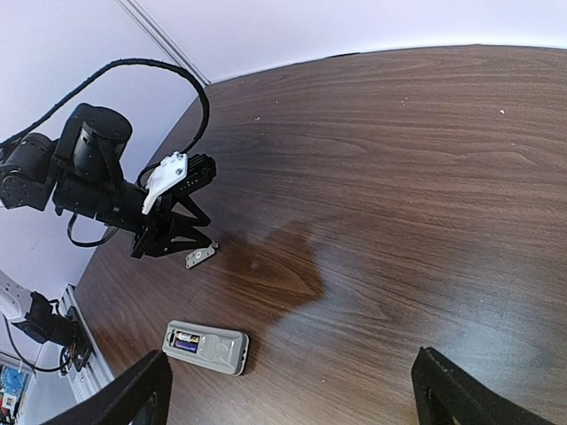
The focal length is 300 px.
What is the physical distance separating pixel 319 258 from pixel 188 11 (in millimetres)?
708

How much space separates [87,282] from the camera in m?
0.600

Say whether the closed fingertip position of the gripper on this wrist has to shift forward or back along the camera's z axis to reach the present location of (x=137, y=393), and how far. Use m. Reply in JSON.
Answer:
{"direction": "back", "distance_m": 0.024}

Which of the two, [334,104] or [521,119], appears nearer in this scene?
[521,119]

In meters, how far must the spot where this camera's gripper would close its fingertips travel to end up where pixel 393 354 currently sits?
0.176

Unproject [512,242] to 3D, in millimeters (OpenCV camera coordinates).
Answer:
(202, 28, 218)

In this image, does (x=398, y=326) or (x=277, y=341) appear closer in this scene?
(x=398, y=326)

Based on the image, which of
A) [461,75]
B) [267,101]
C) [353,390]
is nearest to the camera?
[353,390]

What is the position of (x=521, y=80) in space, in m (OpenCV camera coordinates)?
(0.309, -0.173, 0.288)

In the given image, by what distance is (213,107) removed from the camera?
70.0cm

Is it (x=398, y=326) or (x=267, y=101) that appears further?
(x=267, y=101)

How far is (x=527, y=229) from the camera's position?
0.214m

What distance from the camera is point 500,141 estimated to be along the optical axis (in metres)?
0.271

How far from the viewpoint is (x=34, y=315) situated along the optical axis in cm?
40.9

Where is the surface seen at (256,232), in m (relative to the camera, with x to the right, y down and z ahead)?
(-0.041, 0.028, 0.390)

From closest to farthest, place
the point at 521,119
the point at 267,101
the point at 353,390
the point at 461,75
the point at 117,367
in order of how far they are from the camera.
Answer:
the point at 353,390 < the point at 521,119 < the point at 461,75 < the point at 117,367 < the point at 267,101

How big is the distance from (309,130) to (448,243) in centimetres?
27.4

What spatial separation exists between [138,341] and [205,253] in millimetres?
184

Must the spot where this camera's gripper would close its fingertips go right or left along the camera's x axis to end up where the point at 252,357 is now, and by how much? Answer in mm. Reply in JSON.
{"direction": "left", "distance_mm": 39}

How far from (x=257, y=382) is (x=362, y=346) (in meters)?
0.117

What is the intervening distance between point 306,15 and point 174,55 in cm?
48.1

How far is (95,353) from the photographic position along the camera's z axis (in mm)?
444

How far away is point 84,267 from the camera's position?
0.699m

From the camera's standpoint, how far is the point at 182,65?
81.4cm

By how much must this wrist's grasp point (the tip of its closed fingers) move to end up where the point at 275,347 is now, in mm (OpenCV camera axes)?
(-14, 86, 196)

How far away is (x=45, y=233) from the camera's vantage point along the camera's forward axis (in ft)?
1.968

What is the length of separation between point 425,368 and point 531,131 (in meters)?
0.318
